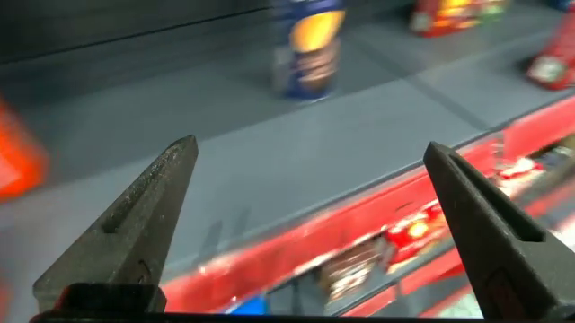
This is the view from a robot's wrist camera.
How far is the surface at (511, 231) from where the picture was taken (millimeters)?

roughly 81 mm

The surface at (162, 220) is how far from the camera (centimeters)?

roughly 9.3 cm

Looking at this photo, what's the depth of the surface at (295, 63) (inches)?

roughly 11.4 in

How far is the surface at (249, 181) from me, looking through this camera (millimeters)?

roughly 247 mm

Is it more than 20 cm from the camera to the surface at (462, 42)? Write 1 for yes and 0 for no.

1

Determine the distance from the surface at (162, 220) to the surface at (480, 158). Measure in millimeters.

roughly 297 mm

